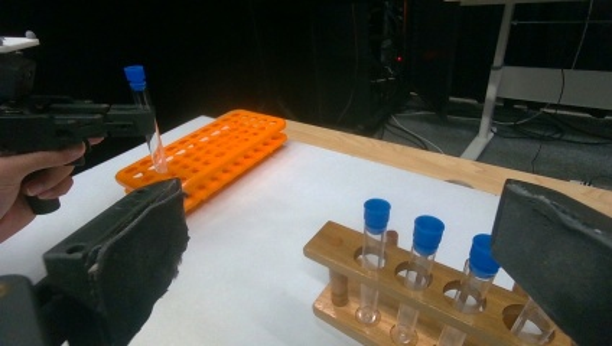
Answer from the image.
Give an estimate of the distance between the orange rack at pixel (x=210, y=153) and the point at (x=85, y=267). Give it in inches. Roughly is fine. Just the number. 16
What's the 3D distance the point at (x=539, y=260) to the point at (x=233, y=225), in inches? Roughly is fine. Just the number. 14
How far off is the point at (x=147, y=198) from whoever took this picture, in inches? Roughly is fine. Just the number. 3
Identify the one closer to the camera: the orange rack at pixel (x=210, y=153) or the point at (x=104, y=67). orange rack at pixel (x=210, y=153)
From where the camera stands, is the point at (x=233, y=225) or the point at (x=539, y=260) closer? point at (x=539, y=260)
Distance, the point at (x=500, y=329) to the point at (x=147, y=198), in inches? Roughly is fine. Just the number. 7
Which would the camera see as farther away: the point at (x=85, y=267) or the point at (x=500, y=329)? point at (x=500, y=329)
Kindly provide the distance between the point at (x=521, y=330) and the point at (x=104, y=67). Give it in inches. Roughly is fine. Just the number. 50
